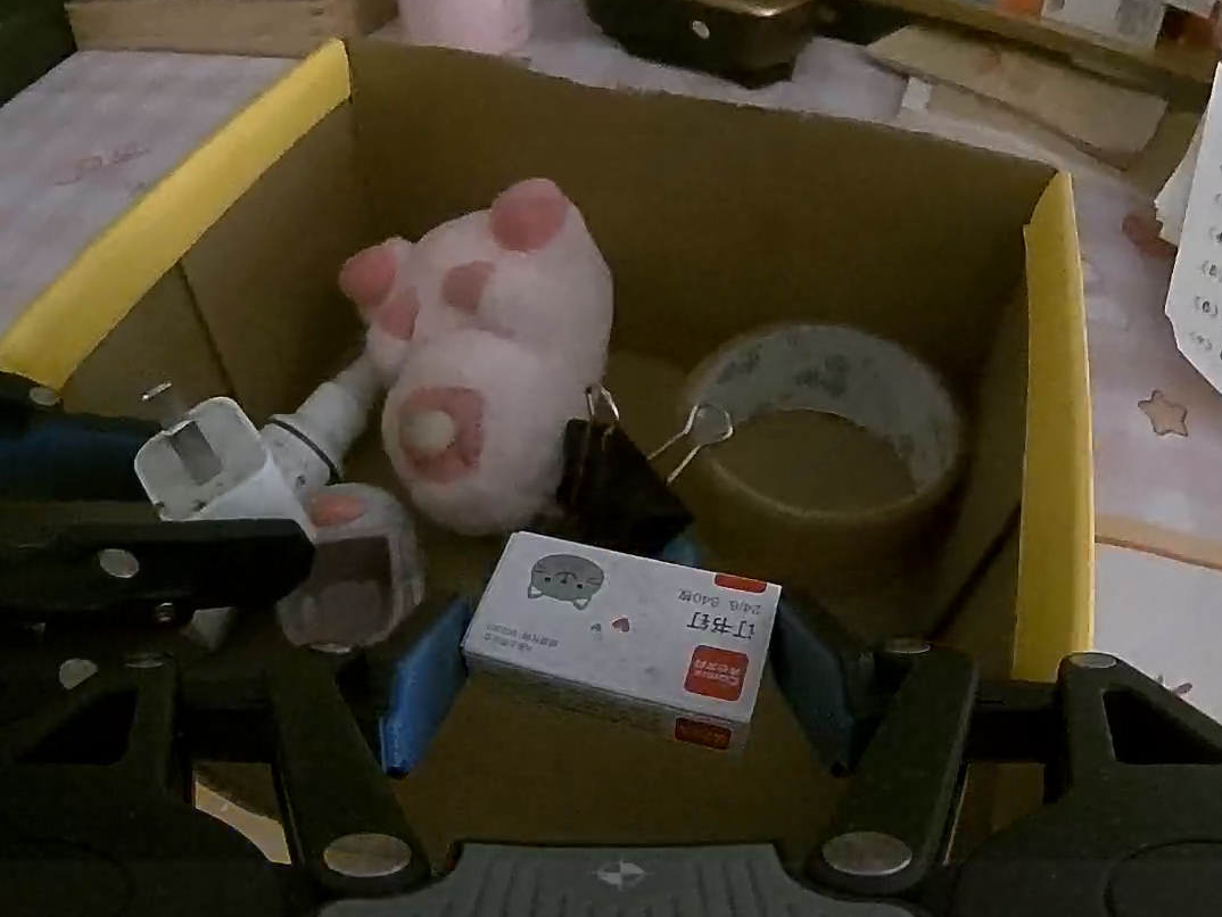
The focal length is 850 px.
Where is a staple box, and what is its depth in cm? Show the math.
Location: (619, 641)
Opposite edges: (486, 588), (765, 663)
Size in pixels = sqrt((765 - 486)^2 + (663 - 588)^2) = 289 px
True size ≈ 4.9 cm
Distance from the camera = focal length * true size / size in pixels = 850 * 4.9 / 289 = 14.4 cm
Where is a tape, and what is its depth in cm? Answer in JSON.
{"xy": [824, 424], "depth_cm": 28.9}
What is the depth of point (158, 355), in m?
0.22
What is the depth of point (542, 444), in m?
0.23
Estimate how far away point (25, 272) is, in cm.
36.5
